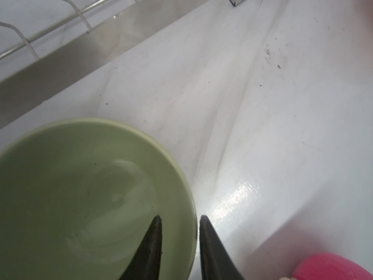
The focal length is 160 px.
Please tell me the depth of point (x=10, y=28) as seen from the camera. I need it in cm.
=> 13.0 centimeters
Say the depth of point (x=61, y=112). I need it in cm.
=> 13.6 centimeters
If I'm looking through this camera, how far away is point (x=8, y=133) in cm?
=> 12.8 centimeters
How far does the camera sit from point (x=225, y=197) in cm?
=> 15.8 centimeters
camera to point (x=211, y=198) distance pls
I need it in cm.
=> 15.6 centimeters
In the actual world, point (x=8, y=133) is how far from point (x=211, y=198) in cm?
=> 18.8 centimeters
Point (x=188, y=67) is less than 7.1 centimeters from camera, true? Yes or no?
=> no
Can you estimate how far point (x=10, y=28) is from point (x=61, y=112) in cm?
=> 8.2 centimeters
